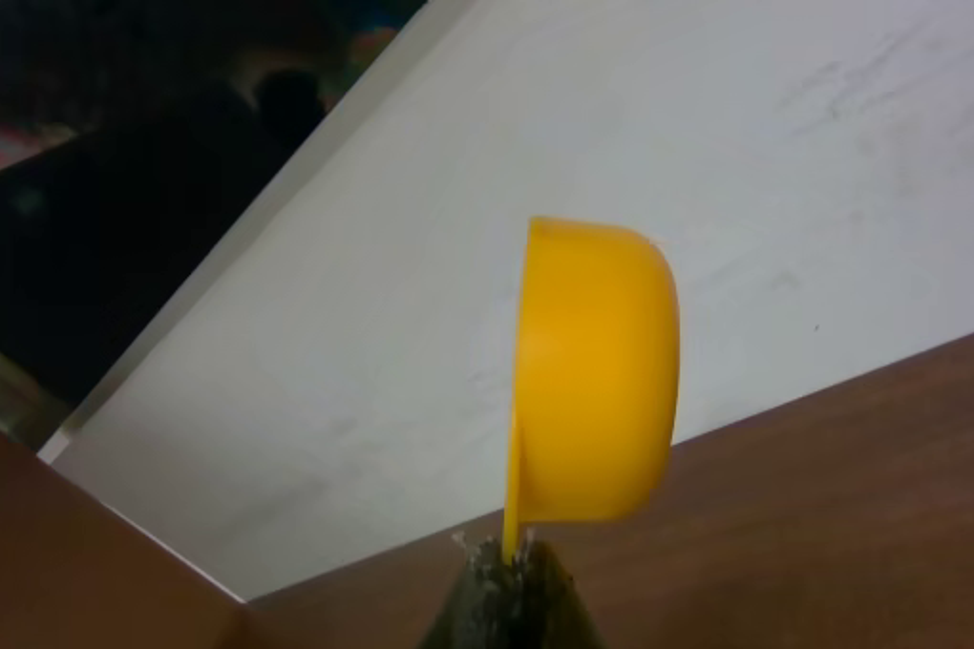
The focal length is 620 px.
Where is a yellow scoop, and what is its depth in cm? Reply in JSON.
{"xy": [596, 355], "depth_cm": 9.4}
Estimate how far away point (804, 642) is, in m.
0.33
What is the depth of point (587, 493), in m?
0.10
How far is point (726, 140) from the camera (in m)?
0.39
